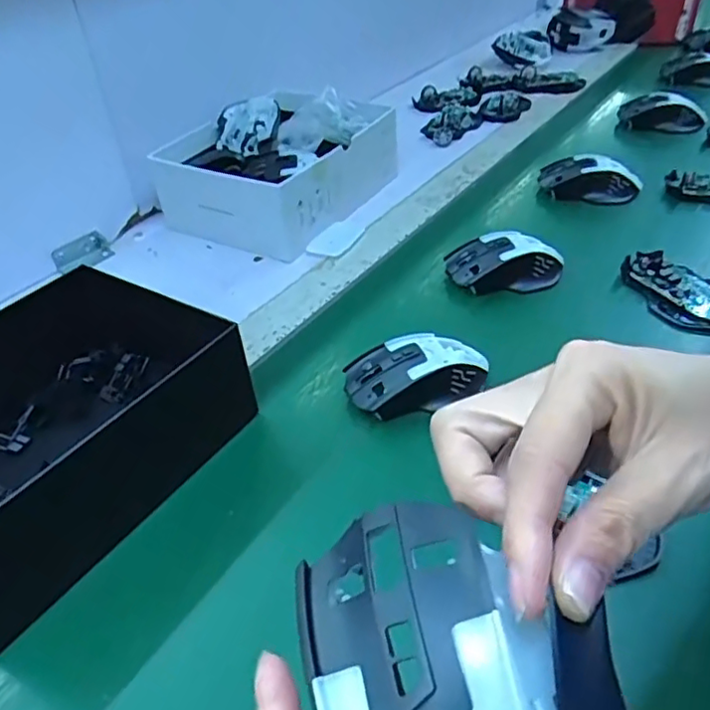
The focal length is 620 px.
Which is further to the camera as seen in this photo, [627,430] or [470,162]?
[470,162]

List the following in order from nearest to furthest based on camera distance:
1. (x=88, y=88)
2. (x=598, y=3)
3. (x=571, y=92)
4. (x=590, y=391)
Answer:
1. (x=590, y=391)
2. (x=88, y=88)
3. (x=571, y=92)
4. (x=598, y=3)

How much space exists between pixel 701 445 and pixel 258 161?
62.2cm

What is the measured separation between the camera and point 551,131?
89.9 centimetres

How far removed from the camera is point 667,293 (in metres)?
0.551

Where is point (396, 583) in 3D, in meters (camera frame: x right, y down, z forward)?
(0.011, 0.063, 0.172)

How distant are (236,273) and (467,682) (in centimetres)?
55.2

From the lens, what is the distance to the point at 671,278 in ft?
1.849

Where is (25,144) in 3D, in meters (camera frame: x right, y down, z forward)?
(-0.332, -0.212, 0.626)

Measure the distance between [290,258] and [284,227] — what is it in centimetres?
3.6

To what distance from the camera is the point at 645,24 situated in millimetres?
1146

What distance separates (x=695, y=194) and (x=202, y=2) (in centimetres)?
153.4

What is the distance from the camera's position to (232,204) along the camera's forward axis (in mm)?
668

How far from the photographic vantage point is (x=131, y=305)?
19.97 inches

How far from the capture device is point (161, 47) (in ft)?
5.850

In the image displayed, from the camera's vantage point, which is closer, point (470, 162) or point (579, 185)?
point (579, 185)

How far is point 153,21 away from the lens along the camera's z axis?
1741mm

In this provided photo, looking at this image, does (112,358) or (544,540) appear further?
(112,358)

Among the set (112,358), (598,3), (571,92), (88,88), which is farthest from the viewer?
(598,3)

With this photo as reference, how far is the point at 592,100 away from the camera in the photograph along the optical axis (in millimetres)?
996

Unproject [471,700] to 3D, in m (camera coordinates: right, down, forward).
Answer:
(0.028, 0.084, 0.151)

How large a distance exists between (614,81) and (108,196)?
83.7 cm

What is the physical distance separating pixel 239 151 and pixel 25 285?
283 mm
